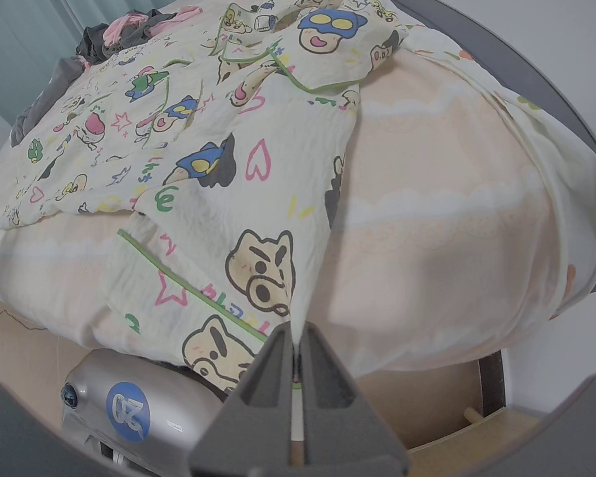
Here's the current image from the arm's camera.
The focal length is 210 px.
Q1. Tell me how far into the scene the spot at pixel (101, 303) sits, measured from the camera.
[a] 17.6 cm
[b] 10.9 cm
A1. [b] 10.9 cm

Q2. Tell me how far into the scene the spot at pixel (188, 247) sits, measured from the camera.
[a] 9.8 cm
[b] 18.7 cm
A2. [a] 9.8 cm

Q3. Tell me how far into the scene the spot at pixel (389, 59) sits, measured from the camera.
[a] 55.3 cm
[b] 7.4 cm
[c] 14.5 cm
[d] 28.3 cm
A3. [c] 14.5 cm

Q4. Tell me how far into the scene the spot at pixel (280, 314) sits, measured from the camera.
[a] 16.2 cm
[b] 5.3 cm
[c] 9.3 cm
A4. [c] 9.3 cm

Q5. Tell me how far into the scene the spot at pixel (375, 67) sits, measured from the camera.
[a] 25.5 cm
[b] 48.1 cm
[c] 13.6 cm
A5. [c] 13.6 cm

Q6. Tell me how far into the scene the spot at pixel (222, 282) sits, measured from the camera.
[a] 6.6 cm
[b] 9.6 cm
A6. [b] 9.6 cm

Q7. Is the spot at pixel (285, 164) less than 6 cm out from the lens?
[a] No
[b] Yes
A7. [a] No

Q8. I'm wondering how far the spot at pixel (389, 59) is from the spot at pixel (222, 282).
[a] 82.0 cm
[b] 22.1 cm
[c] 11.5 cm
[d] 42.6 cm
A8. [b] 22.1 cm

